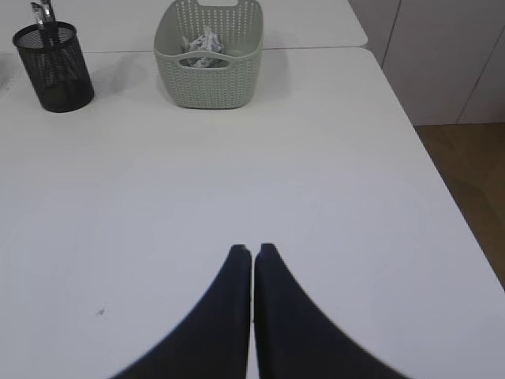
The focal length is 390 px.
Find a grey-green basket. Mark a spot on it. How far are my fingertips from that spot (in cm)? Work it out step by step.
Where the fingertips would meet: pixel (250, 255), depth ~ 12.1 cm
Grey-green basket: pixel (209, 79), depth ~ 53.6 cm
Forward = object depth - fingertip depth = 53.6 - 12.1 = 41.5 cm
Right of the fingertips ~ -6.0 cm
Down from the fingertips ~ -15.7 cm
Distance = sqrt(forward**2 + right**2 + down**2) = sqrt(41.5**2 + (-6.0)**2 + (-15.7)**2) = 44.8 cm
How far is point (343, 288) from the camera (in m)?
0.38
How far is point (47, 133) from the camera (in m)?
0.54
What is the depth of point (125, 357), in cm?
33.4
